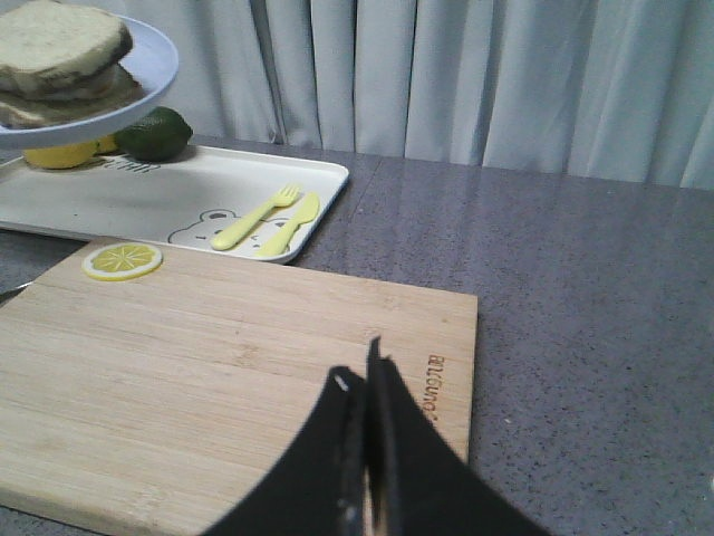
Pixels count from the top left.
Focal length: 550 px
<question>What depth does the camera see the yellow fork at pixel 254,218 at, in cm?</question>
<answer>54.8cm.</answer>
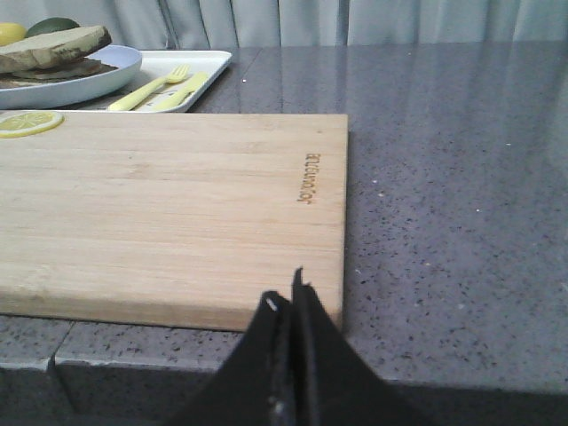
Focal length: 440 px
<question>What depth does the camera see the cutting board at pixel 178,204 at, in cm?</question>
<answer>26.6cm.</answer>
